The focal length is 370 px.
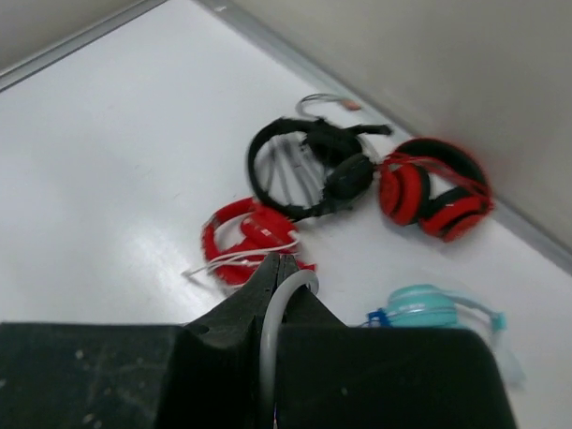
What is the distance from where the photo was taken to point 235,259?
0.438 metres

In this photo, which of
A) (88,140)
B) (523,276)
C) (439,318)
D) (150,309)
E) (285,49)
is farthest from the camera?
(285,49)

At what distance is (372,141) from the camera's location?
24.12 inches

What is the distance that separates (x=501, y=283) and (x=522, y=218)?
0.123m

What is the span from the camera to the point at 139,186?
566mm

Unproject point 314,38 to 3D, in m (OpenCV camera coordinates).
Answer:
(0.051, -0.320, 0.665)

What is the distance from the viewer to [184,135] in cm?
60.9

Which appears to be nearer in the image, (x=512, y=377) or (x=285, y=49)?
(x=512, y=377)

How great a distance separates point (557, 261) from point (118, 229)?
0.650m

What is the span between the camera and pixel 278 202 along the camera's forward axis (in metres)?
0.509

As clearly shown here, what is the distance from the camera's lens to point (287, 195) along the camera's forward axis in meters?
0.564

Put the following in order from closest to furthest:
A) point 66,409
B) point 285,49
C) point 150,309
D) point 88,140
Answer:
point 66,409, point 150,309, point 88,140, point 285,49

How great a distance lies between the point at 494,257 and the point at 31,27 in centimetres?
89.7

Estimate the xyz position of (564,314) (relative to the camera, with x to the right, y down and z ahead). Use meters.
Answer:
(0.391, 0.140, 0.500)

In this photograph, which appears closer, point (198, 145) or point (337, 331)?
point (337, 331)

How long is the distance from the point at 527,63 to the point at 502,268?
0.917 ft

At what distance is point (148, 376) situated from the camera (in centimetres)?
3.1

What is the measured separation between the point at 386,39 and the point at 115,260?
51.0 cm

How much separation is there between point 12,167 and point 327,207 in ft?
1.607

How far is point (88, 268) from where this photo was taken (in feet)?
1.672

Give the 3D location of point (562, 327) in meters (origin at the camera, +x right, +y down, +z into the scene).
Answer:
(0.381, 0.156, 0.492)

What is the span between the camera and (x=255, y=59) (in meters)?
0.690
